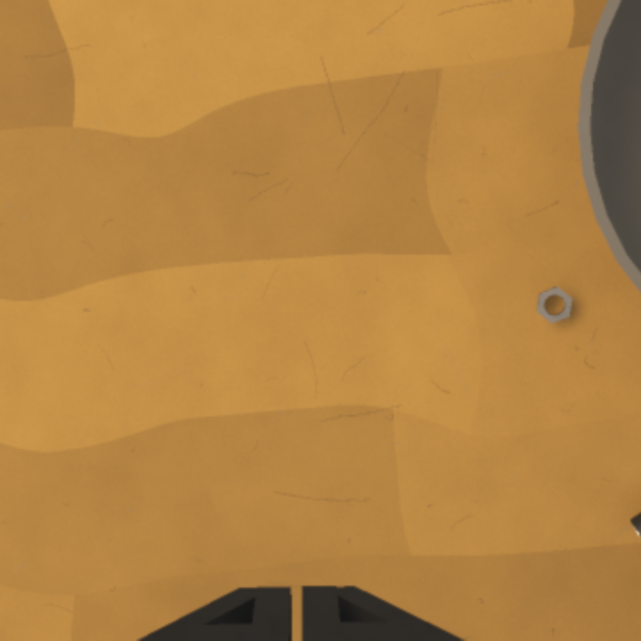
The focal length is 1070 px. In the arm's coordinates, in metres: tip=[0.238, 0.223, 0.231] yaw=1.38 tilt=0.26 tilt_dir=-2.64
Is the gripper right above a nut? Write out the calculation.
Nut: at (558, 316)
Spot straight below the gripper: (427, 349)
Gap right in the picture ≈ 0.040 m
Gap up in the picture ≈ 0.011 m
Picture right, in the arm's axes = (cos(yaw), sin(yaw)) = (cos(1.38), sin(1.38)) = (0.190, 0.982)
Picture up, in the arm's axes = (-sin(yaw), cos(yaw)) = (-0.982, 0.190)
Move = gap right × picture right + gap up × picture up = 0.040 × (0.190, 0.982) + 0.011 × (-0.982, 0.190) = (-0.003, 0.041) m
Target = tip + move = (0.238, 0.223) + (-0.003, 0.041) = (0.235, 0.264) m
Distance to move = √((-0.003)² + 0.041²) = 0.041 m
Lined up (within 0.02 m)? 0.041 ≥ 0.02, so no
